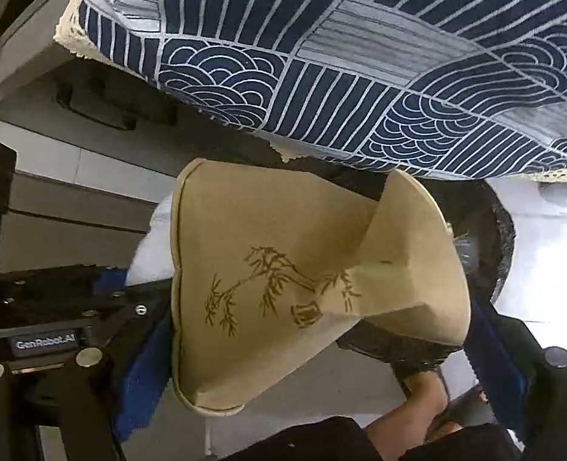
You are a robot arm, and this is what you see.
more distant: the spot at pixel column 202, row 317 or the spot at pixel column 547, row 410: The spot at pixel column 202, row 317
estimated depth of the spot at pixel column 427, row 332: 3.2 in
more remote of the spot at pixel column 280, row 348 and the spot at pixel column 313, row 186: The spot at pixel column 313, row 186
